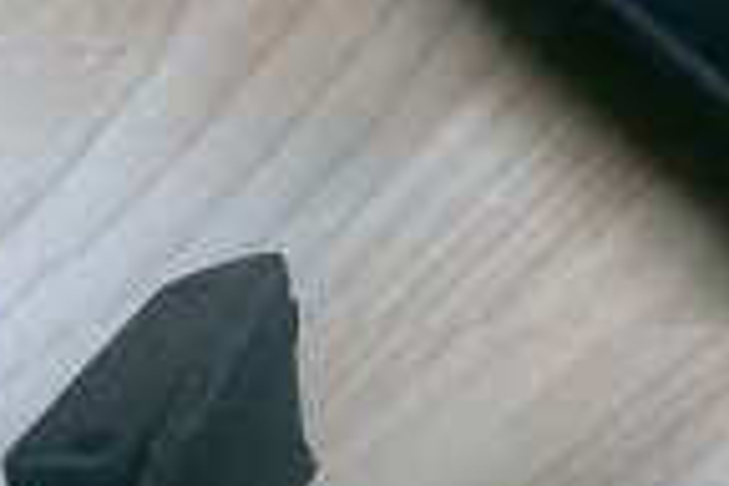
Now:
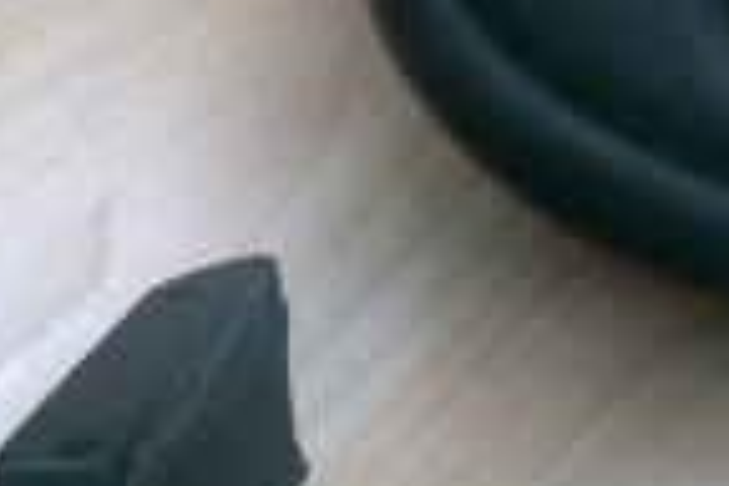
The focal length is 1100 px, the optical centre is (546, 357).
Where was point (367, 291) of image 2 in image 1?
[220, 186]
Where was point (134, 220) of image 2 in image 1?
out of view
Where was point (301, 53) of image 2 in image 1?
out of view
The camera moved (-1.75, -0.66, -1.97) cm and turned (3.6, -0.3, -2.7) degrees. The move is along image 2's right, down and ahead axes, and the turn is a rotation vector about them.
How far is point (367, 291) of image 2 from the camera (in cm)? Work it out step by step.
Match in image 1: (220, 186)
Lens distortion: small
Corrected for the turn = (220, 186) rotated by (-3.6, 0.3, 2.7) degrees = (236, 242)
Disparity in x = 236 - 367 = -131 px
Pixels from centre = 236 - 546 = -310 px
Depth = (focal length * move right - pixels from centre * move ahead) / disparity = (1100 * (-1.75) - (-310) * (-1.97)) / (-131) = (-1925 - 610.7) / (-131) = -2535.7 / (-131) = 19.4 cm
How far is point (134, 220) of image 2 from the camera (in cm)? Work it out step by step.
Match in image 1: out of view, so can't triangulate
Estimated depth ~ 19.0 cm
